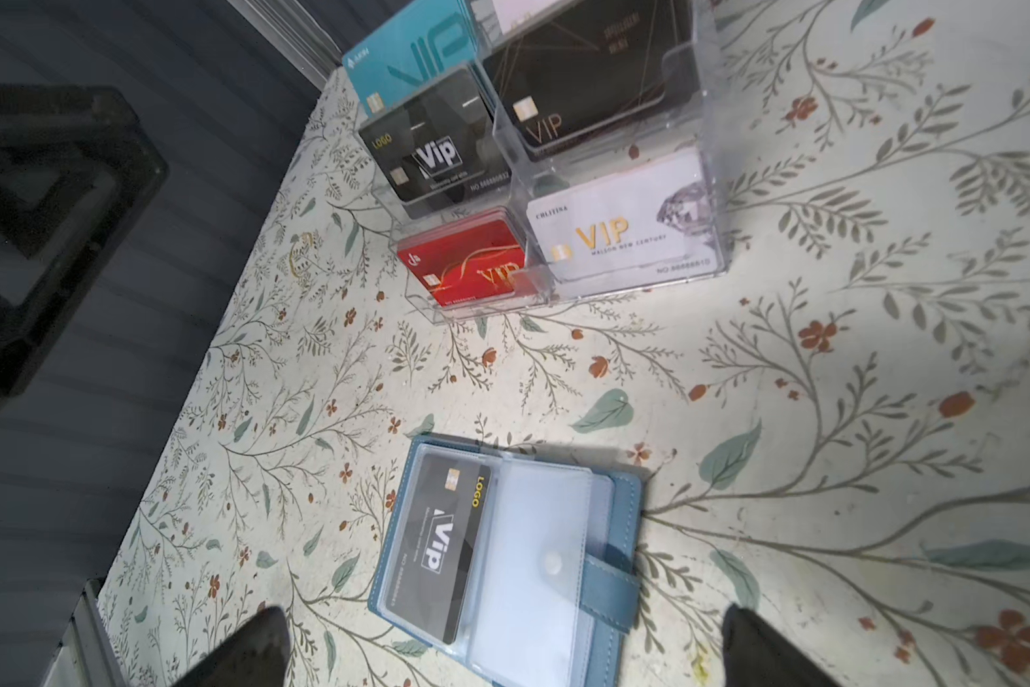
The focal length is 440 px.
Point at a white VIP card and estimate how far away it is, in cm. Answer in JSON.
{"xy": [628, 220], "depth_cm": 21.1}
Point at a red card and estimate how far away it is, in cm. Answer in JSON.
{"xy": [462, 262], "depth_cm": 26.9}
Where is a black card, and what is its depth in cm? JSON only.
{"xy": [428, 575], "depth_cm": 24.5}
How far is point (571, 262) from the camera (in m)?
0.237
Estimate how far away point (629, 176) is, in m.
0.200
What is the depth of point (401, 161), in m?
0.269
